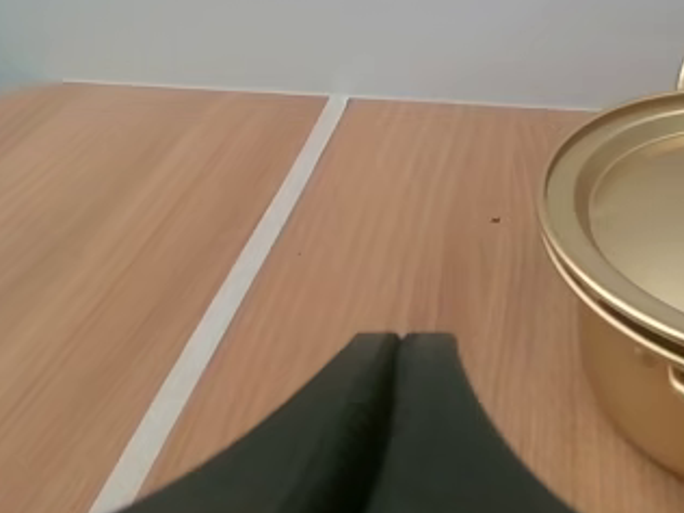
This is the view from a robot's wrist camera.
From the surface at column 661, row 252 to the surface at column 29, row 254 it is 0.281 metres.
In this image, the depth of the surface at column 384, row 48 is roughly 0.485 metres.
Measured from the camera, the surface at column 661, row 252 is 0.248 metres away.
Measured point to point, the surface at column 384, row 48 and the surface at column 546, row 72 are 0.096 metres apart.
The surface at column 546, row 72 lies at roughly 0.466 metres from the camera.
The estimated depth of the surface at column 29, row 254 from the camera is 0.405 metres.
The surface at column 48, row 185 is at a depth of 0.452 metres.
